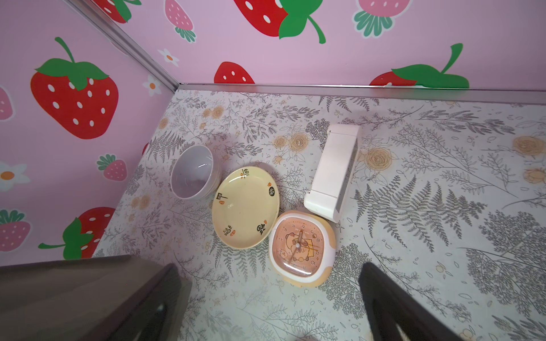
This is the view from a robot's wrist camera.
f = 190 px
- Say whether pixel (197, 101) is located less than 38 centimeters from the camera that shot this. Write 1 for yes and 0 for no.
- 0
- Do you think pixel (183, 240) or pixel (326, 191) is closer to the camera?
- Pixel (326, 191)
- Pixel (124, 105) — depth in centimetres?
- 59.5 centimeters
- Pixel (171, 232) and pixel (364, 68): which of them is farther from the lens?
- Pixel (171, 232)
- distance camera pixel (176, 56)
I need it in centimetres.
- 55.6 centimeters
